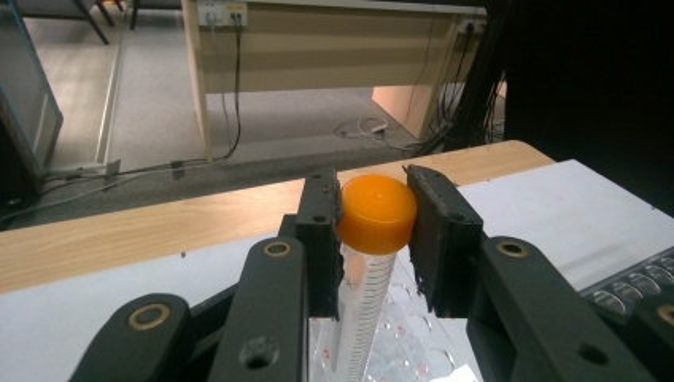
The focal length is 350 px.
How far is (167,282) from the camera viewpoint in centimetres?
29.5

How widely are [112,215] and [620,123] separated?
1292 millimetres

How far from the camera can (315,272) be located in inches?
3.04

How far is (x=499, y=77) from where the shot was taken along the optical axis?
140.8 centimetres

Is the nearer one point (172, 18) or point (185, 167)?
point (185, 167)

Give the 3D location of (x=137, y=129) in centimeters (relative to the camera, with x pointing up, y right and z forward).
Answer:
(30.9, -100.2, 172.8)

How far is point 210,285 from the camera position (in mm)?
297

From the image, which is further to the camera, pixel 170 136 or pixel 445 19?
pixel 170 136

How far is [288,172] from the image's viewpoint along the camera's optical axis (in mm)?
1590

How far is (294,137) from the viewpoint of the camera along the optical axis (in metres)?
1.851

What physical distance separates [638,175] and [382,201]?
1257mm

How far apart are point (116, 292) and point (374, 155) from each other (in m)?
1.582

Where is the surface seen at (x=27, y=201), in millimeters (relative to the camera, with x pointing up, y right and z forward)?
(-36, -1068, 1184)

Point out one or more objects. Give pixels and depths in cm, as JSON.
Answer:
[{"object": "orange cap", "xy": [379, 214], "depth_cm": 9.4}]

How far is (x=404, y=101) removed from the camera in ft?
6.574

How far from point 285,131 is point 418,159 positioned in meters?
1.437

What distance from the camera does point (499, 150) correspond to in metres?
0.599

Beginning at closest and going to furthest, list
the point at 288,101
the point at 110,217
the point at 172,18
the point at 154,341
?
the point at 154,341, the point at 110,217, the point at 288,101, the point at 172,18
